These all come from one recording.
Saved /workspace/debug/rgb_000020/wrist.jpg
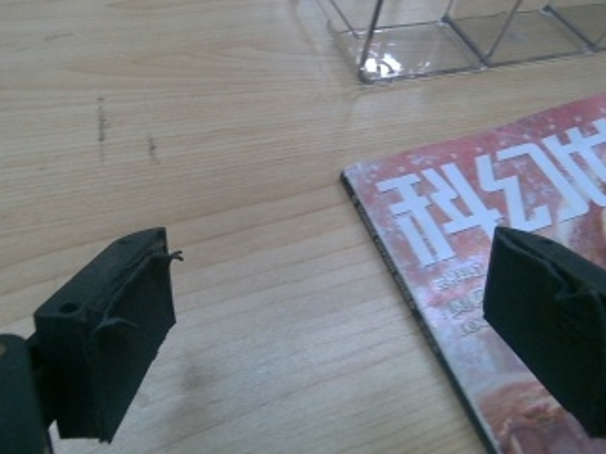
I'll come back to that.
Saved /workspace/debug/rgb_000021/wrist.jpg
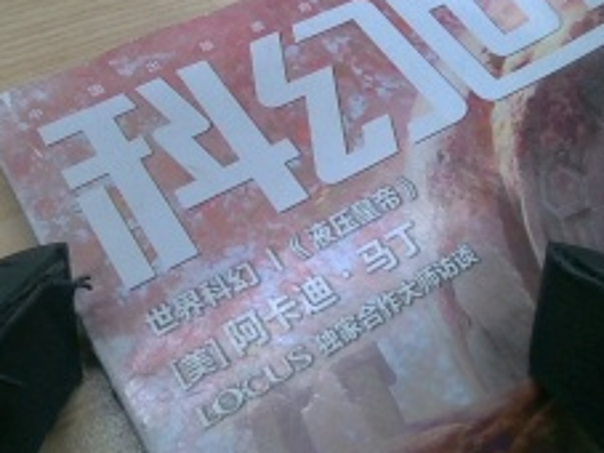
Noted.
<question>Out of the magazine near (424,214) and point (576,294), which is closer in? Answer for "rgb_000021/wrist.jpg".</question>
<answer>Point (576,294).</answer>
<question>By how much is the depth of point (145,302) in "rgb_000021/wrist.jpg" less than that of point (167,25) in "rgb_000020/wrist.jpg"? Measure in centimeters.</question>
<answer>12.8 cm.</answer>
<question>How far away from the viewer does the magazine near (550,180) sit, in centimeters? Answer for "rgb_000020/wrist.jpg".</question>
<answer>Approx. 18.4 cm.</answer>
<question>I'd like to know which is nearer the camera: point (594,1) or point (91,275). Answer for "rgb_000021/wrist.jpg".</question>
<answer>Point (91,275).</answer>
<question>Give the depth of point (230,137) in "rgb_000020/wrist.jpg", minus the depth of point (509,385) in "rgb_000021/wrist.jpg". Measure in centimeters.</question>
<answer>8.5 cm.</answer>
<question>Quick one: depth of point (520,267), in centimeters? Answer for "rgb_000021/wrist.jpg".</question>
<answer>Approx. 11.6 cm.</answer>
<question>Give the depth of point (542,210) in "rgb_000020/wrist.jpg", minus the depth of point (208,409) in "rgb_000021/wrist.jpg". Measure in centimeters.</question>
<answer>8.2 cm.</answer>
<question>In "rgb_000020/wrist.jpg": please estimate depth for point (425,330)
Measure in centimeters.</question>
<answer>Approx. 14.6 cm.</answer>
